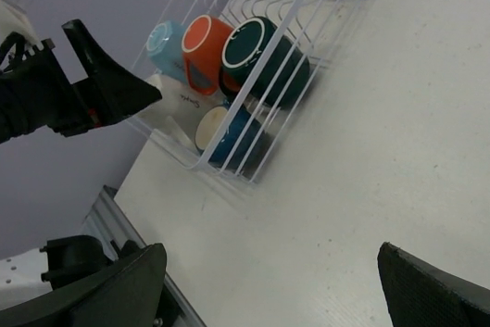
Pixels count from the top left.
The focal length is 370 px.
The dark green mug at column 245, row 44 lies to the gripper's left.
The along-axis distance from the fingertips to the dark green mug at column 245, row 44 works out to 34.1 cm.
